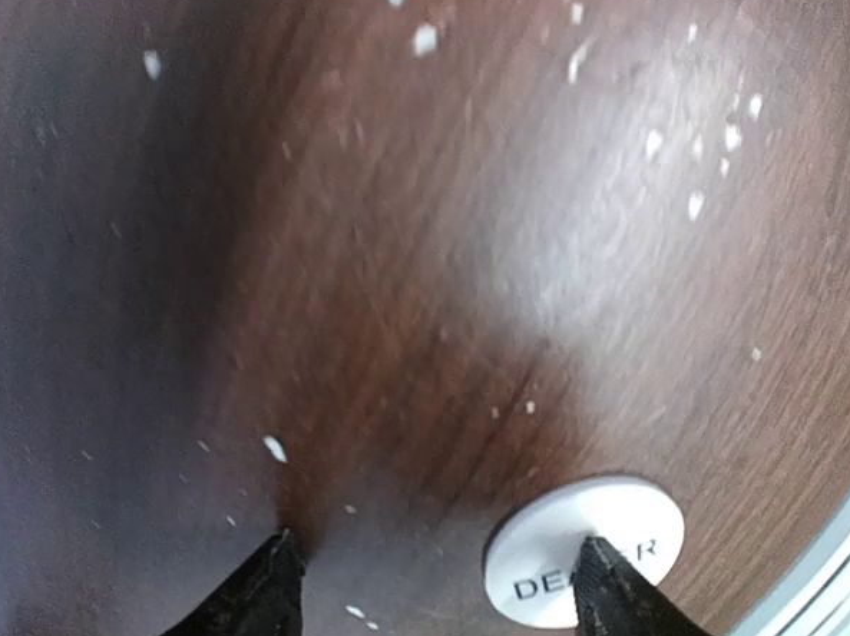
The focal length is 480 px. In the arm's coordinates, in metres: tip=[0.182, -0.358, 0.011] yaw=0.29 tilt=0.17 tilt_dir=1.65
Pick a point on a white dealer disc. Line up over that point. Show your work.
White dealer disc: at (532, 555)
Going straight down, the gripper lands at: (436, 556)
Gap right in the picture ≈ 0.021 m
Gap up in the picture ≈ 0.001 m
Picture right, in the arm's axes = (cos(yaw), sin(yaw)) = (cos(0.29), sin(0.29)) = (0.958, 0.286)
Picture up, in the arm's axes = (-sin(yaw), cos(yaw)) = (-0.286, 0.958)
Move = gap right * picture right + gap up * picture up = 0.021 * (0.958, 0.286) + 0.001 * (-0.286, 0.958) = (0.020, 0.007) m
New position = tip + move = (0.182, -0.358) + (0.020, 0.007) = (0.202, -0.351) m
Distance to move = sqrt(0.020^2 + 0.007^2) = 0.021 m
Already lined up (within 0.02 m)? 0.021 >= 0.02, so no
